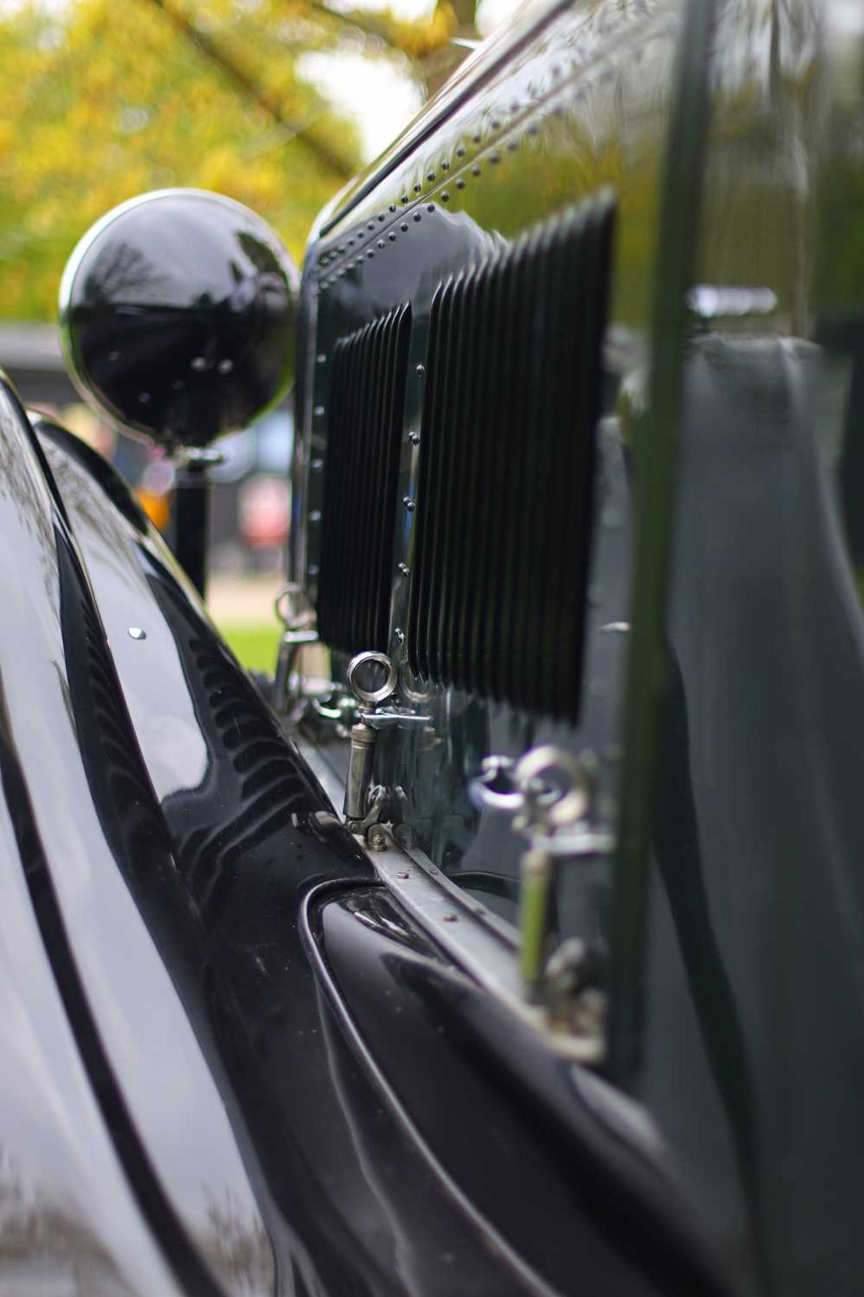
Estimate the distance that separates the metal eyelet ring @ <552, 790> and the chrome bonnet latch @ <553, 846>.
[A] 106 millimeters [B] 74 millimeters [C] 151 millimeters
B

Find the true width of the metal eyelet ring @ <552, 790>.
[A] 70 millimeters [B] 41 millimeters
B

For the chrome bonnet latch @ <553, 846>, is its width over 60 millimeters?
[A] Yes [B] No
B

